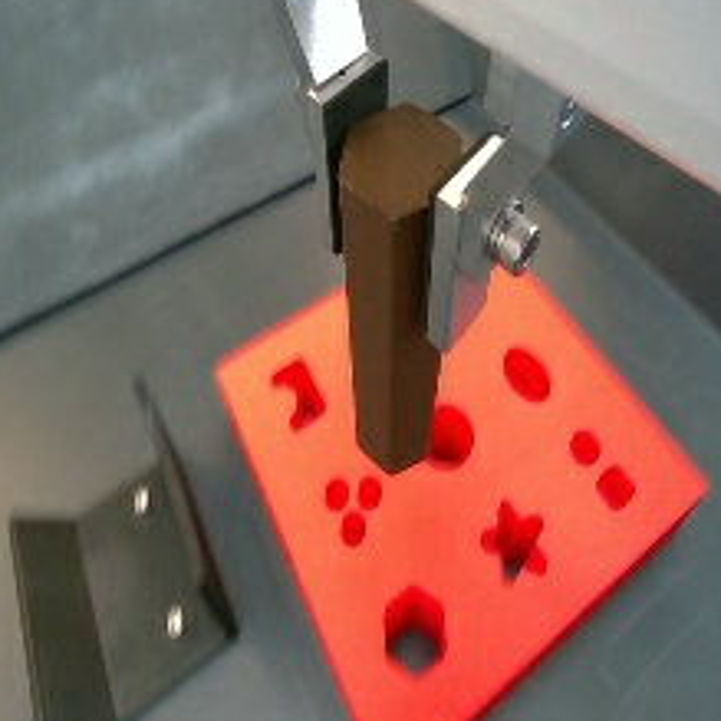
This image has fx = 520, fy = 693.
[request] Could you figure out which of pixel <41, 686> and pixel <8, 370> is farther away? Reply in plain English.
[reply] Pixel <8, 370> is deeper.
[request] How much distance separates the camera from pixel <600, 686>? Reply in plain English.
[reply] Pixel <600, 686> sits about 30 centimetres away.
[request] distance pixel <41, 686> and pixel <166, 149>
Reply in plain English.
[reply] Somewhere around 35 centimetres.
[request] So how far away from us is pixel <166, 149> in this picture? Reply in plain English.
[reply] About 49 centimetres from the camera.
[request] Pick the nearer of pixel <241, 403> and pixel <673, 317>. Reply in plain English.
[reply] Pretty sure it's pixel <241, 403>.
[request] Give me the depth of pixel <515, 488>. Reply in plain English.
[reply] 30 centimetres or so.
